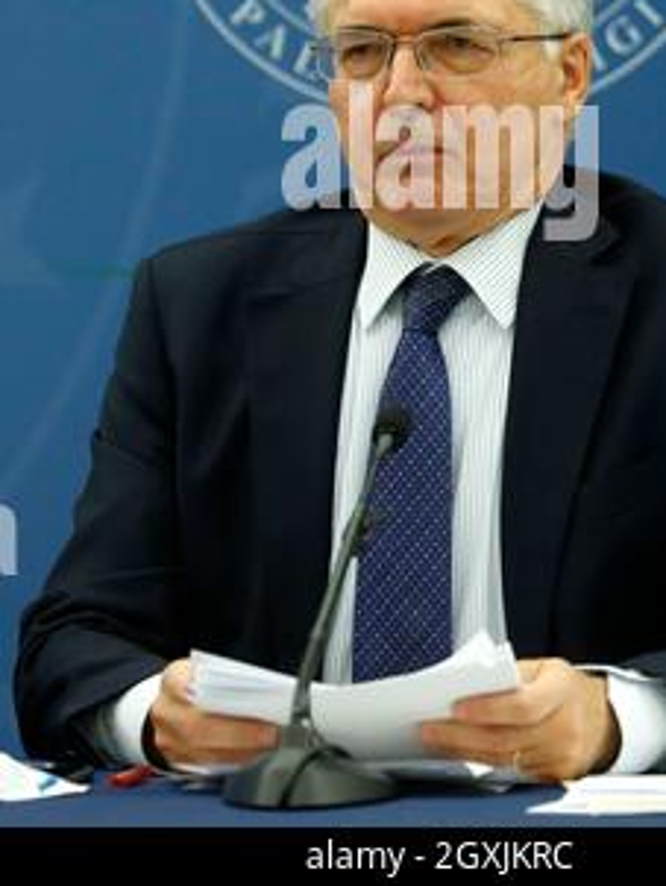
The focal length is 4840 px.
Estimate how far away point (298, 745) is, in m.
4.135
